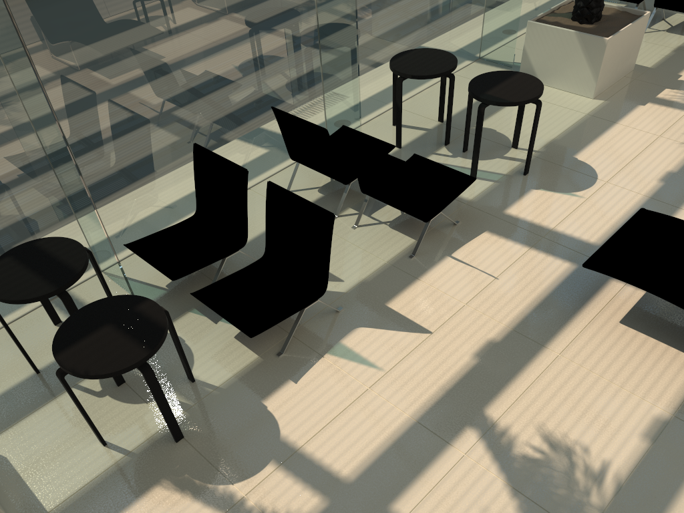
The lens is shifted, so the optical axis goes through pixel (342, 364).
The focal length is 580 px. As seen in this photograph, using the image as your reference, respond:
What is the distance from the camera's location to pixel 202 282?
16.3 ft

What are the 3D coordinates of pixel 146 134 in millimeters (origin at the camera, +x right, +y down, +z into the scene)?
(-1616, -1905, 4817)

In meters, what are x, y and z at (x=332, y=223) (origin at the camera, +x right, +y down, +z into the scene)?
(-0.07, -0.98, 4.03)

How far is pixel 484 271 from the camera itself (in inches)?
191

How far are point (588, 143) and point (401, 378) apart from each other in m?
3.80

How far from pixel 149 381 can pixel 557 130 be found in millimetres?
5232

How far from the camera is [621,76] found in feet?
23.0

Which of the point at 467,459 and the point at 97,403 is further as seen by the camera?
the point at 97,403

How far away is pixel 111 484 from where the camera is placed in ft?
12.1

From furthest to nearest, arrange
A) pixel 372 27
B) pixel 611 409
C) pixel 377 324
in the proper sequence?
pixel 372 27, pixel 377 324, pixel 611 409

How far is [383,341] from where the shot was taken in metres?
4.38

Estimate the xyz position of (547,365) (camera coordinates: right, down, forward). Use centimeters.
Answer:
(146, 1, 413)

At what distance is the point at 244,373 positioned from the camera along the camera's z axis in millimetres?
4253

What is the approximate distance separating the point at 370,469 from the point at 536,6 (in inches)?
298

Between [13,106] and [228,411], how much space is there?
257 cm

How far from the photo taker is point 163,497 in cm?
361

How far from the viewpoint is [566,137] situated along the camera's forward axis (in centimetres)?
620

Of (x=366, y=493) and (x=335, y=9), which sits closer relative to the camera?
(x=366, y=493)

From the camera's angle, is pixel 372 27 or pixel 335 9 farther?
pixel 372 27

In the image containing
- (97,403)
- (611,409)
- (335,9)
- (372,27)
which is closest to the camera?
(611,409)

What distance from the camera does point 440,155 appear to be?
611 centimetres

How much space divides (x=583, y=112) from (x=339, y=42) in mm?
2951

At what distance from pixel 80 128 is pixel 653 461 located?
15.2 feet
